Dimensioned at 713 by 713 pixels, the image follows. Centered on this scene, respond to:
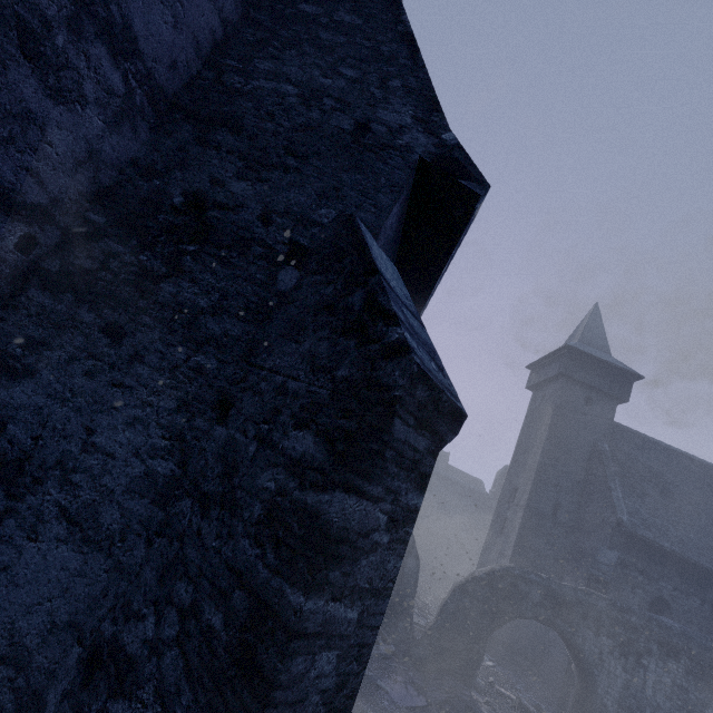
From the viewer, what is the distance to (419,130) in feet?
11.3

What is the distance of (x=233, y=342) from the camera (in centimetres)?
276

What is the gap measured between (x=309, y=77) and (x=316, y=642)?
15.2ft

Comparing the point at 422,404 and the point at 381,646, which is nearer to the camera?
the point at 422,404

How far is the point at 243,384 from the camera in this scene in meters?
2.59

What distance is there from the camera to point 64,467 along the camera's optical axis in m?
2.46

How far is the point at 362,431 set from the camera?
1729 mm

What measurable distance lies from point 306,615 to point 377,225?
278 cm

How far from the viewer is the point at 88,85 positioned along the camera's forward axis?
274 cm

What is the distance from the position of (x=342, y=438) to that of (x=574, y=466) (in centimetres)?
2014

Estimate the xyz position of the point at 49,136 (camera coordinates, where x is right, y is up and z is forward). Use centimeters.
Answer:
(-227, 163, 264)

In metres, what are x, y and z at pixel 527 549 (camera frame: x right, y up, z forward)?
(7.95, -8.99, 16.58)

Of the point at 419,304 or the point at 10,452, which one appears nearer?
the point at 10,452

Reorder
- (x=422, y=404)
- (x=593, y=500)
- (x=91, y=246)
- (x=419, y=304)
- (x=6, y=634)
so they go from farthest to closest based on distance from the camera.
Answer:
(x=593, y=500) → (x=419, y=304) → (x=91, y=246) → (x=6, y=634) → (x=422, y=404)

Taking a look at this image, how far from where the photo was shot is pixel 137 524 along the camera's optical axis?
236cm

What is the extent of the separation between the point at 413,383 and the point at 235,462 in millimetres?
1234

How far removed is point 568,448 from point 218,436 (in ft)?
65.8

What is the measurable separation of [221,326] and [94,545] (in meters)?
1.67

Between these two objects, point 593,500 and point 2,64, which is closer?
point 2,64

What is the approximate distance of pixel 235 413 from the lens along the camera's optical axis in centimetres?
246

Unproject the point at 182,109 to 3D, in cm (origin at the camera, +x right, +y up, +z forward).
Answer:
(-172, 243, 351)

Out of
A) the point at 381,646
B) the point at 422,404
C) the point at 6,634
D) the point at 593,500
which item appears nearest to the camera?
the point at 422,404

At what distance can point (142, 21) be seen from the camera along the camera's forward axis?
2.92 meters
